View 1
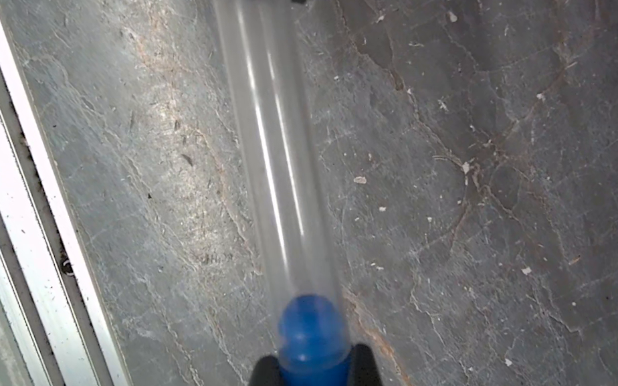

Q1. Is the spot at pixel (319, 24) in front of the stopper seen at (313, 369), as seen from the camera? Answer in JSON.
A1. {"estimate": false}

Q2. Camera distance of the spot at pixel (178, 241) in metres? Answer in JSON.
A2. {"estimate_m": 0.254}

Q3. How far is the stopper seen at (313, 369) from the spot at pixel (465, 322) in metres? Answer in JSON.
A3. {"estimate_m": 0.197}

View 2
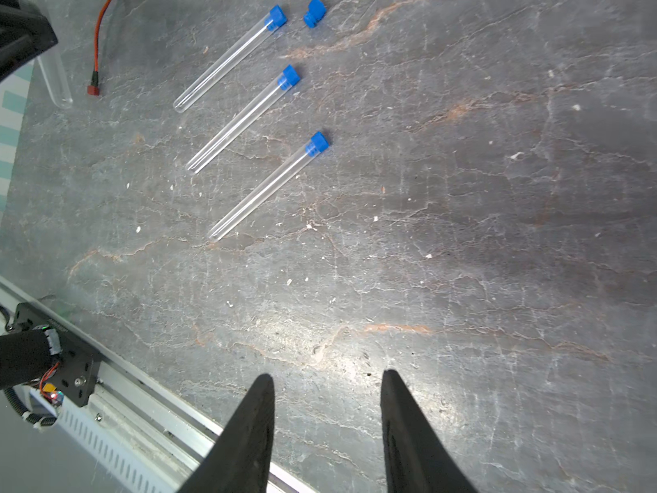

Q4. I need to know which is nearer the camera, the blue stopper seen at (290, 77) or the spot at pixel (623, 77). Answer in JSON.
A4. {"estimate": "spot at pixel (623, 77)"}

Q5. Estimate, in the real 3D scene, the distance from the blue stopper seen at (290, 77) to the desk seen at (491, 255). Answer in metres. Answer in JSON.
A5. {"estimate_m": 0.238}

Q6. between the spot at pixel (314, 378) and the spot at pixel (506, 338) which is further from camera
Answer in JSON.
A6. {"estimate": "spot at pixel (314, 378)"}

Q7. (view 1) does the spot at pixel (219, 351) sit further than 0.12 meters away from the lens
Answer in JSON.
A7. {"estimate": true}

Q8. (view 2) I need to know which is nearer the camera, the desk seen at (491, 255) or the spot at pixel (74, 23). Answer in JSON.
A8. {"estimate": "desk seen at (491, 255)"}

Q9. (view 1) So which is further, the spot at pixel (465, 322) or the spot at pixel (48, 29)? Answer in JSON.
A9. {"estimate": "spot at pixel (465, 322)"}

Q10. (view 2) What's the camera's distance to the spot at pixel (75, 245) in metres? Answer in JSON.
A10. {"estimate_m": 0.396}

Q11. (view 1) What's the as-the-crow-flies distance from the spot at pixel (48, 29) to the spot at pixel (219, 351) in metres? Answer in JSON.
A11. {"estimate_m": 0.190}

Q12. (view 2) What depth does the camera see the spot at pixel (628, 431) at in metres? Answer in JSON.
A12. {"estimate_m": 0.185}

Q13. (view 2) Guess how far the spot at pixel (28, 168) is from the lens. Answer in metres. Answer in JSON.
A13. {"estimate_m": 0.451}

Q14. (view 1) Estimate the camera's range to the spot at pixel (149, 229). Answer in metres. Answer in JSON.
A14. {"estimate_m": 0.252}

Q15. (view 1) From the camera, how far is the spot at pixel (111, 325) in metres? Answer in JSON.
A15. {"estimate_m": 0.272}

